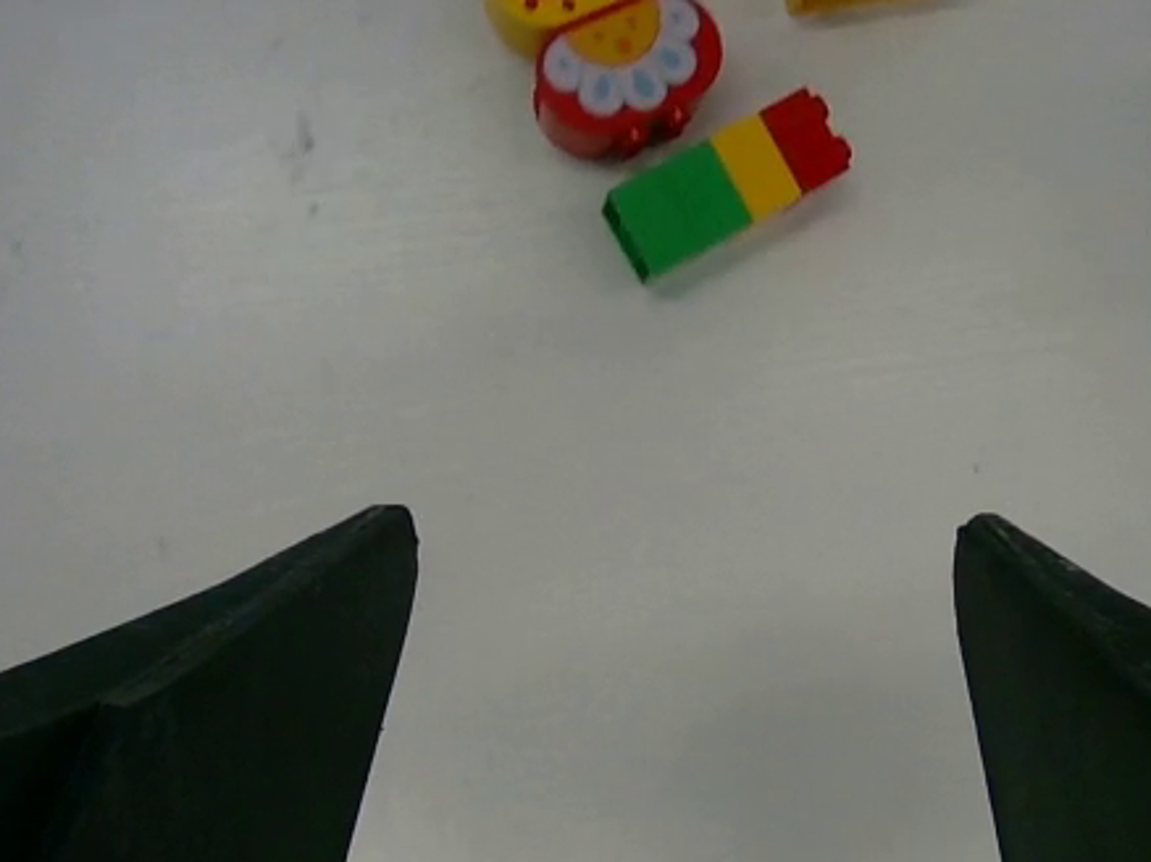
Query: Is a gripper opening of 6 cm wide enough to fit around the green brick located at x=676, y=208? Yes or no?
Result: Yes.
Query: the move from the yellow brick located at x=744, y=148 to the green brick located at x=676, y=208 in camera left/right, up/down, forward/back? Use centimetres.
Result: left 2, then down 2, then back 0
